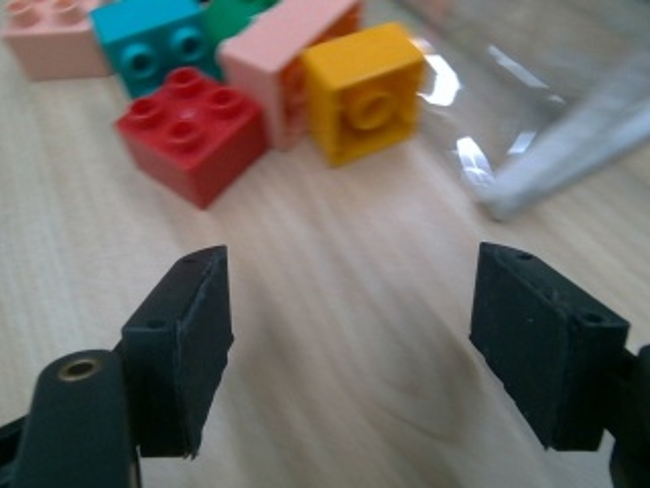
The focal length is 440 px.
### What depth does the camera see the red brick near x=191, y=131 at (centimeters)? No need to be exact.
13

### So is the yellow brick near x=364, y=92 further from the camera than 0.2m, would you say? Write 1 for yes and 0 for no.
0

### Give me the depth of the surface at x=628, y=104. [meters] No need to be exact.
0.11

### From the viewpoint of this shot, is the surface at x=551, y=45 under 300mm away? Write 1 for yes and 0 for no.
1

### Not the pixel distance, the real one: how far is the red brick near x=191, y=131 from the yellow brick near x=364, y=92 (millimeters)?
50

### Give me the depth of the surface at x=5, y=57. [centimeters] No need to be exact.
17

